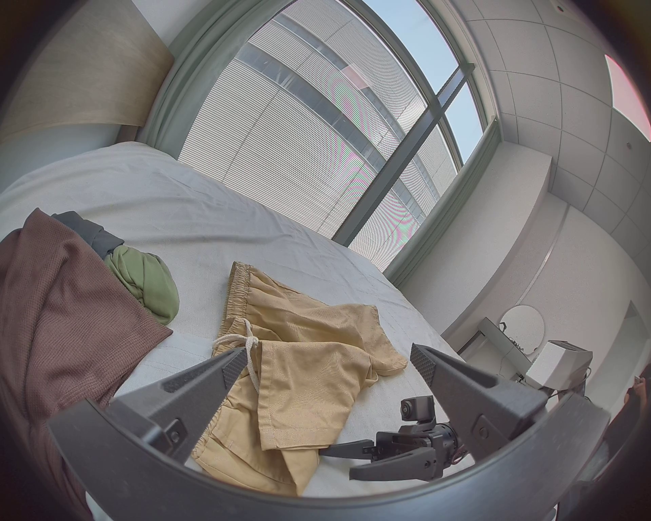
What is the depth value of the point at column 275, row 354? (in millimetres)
I'd say 193 millimetres.
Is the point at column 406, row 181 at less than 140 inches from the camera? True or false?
True.
